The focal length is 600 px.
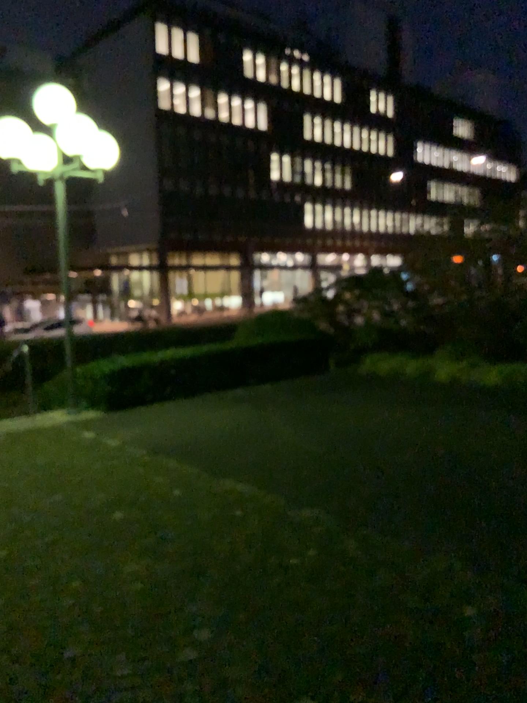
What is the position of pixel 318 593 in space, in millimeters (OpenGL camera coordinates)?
(286, -1273, -3045)

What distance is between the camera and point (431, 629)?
2691 mm

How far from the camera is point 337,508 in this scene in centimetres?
422

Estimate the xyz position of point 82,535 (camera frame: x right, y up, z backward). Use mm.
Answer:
(-1163, -1238, -3850)

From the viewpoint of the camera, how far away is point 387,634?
2.66m

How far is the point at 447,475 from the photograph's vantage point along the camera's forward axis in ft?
15.8

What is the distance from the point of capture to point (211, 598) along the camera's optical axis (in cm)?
302

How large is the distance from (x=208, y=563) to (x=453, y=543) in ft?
4.82

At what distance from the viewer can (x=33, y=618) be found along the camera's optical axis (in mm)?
2895

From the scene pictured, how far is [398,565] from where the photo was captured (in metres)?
3.31

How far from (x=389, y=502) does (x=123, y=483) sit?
2.14 meters

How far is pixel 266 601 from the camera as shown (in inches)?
117

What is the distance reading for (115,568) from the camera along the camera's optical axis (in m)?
3.37

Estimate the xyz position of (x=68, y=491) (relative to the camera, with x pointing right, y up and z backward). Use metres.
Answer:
(-1.54, -1.17, -4.73)
